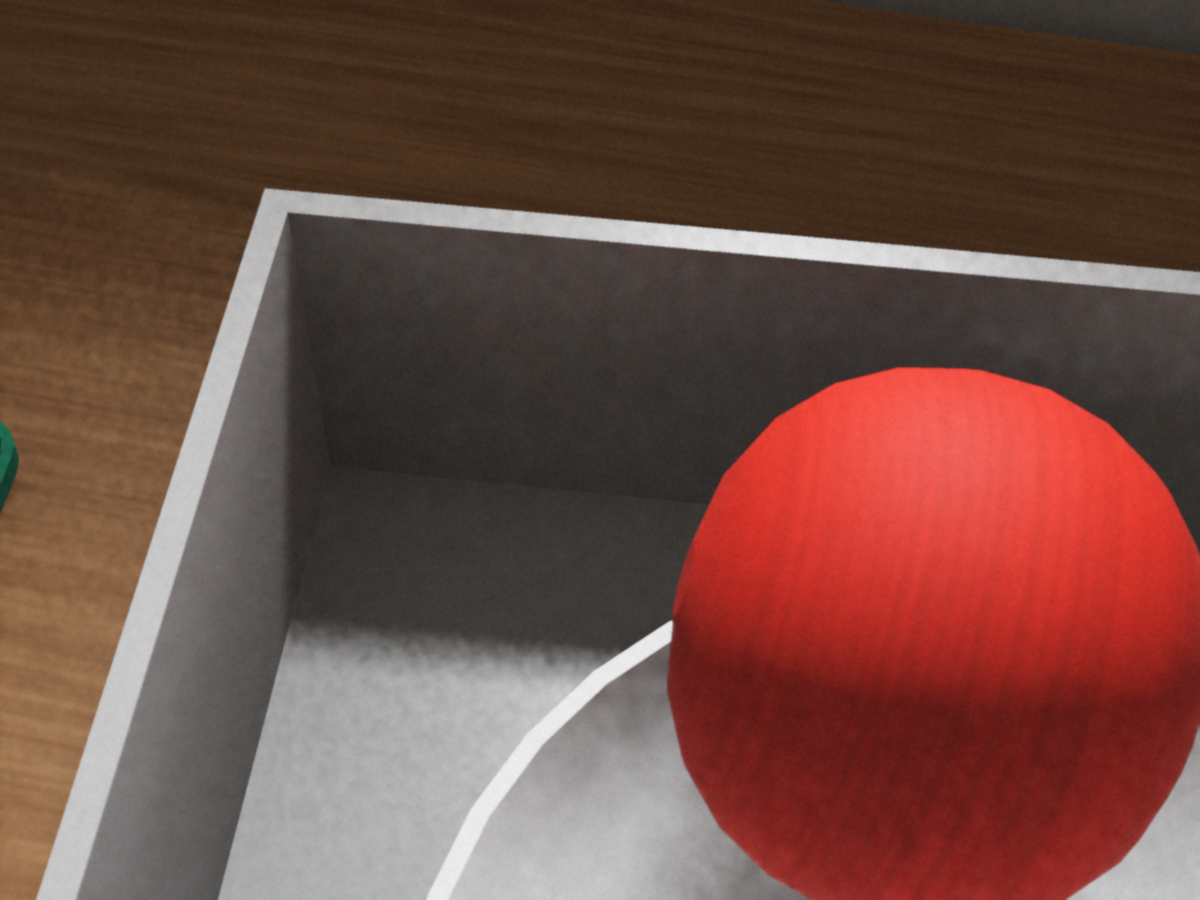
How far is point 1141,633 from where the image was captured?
25.5 centimetres

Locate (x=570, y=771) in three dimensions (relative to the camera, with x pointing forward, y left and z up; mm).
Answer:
(314, 5, -51)

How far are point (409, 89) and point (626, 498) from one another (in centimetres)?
13.4

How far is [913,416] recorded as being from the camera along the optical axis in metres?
0.27

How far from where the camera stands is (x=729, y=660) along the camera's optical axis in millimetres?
264

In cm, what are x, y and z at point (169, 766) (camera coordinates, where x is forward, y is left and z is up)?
(30.1, 6.6, -4.8)

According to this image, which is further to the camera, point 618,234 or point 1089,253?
point 1089,253

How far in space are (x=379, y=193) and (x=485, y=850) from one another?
7.67 inches

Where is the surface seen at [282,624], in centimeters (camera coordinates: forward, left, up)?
(36.8, 5.9, -3.3)

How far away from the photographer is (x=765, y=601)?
0.26 metres

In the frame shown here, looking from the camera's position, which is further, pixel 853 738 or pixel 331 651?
pixel 331 651

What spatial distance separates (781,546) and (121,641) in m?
0.10

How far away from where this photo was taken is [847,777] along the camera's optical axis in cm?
25.4

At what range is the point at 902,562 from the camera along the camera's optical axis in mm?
252

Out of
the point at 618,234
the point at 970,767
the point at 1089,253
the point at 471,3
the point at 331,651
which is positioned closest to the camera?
the point at 970,767

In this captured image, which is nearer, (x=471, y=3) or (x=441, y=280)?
(x=441, y=280)

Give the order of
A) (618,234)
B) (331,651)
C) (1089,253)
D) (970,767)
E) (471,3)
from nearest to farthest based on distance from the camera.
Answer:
(970,767), (618,234), (331,651), (1089,253), (471,3)

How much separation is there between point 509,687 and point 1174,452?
130mm

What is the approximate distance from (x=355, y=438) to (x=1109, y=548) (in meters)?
0.18

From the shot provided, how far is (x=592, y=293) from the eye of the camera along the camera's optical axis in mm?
348

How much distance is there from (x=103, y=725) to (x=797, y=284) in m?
0.14

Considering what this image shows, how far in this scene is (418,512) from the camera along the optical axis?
1.282 ft

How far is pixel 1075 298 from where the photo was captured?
33.4 cm
